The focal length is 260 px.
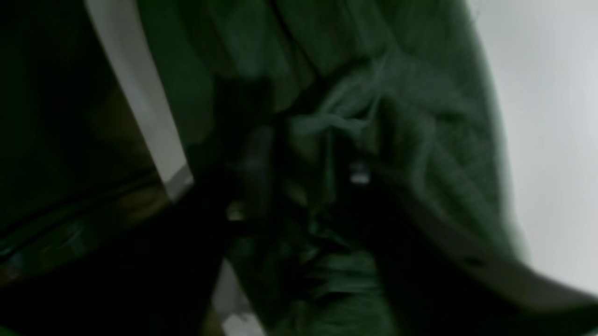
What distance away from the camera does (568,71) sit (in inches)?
6.01

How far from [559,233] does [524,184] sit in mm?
43

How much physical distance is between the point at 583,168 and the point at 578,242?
0.051 metres

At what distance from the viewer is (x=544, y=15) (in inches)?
5.82

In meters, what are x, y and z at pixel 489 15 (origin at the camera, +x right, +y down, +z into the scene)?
(0.113, -0.091, 0.151)

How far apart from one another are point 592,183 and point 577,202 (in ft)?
0.049

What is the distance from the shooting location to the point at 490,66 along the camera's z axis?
0.150m

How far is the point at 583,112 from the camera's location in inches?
6.14

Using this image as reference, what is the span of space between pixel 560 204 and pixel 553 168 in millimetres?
25

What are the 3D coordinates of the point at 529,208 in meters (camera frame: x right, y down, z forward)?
(0.153, 0.027, 0.169)

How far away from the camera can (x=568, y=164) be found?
16.2 cm

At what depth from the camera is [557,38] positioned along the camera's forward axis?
5.89 inches

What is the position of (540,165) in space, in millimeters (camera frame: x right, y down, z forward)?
(156, -2, 165)

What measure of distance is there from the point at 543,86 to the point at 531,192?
0.068 meters

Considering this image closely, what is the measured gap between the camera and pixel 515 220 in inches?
6.65

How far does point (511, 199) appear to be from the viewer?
0.547 ft

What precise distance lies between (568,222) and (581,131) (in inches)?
2.38

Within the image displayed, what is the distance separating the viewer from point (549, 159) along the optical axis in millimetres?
163
